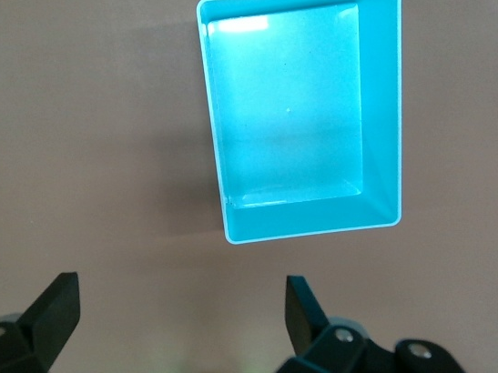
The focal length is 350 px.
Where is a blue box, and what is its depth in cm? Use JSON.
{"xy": [302, 59], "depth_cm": 51.8}
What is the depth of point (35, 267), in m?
0.61
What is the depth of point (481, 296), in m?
0.62
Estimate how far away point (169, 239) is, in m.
0.59
